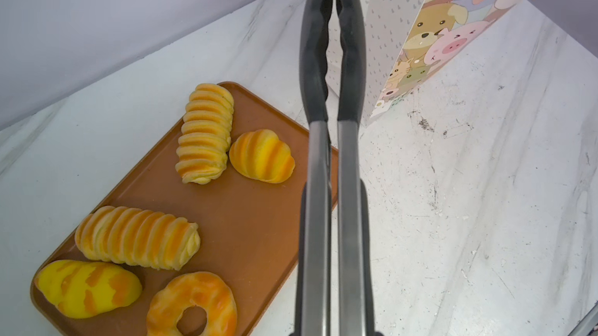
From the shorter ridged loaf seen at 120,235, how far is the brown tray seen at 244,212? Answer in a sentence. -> distance from the shorter ridged loaf seen at 120,235 to the brown tray seen at 244,212 is roughly 5.7 inches
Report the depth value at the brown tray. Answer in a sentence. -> The brown tray sits 14.6 inches from the camera.
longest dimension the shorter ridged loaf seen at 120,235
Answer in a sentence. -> Tip to tip, the shorter ridged loaf seen at 120,235 measures about 5.8 inches.
